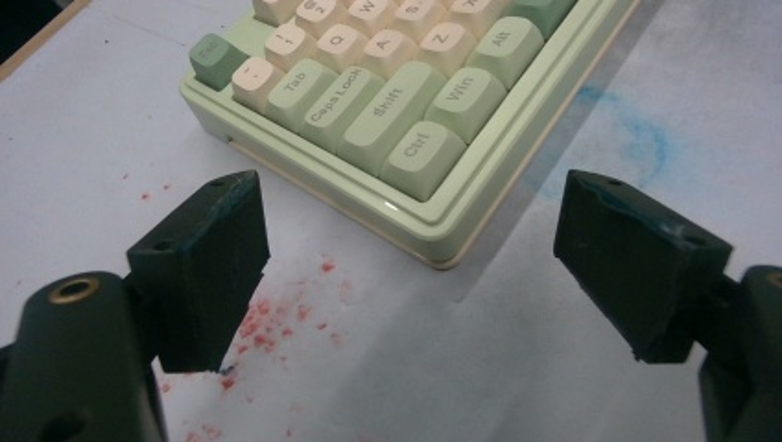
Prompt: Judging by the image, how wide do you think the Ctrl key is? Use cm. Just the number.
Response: 1.7

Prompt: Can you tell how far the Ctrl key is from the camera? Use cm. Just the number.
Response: 11.5

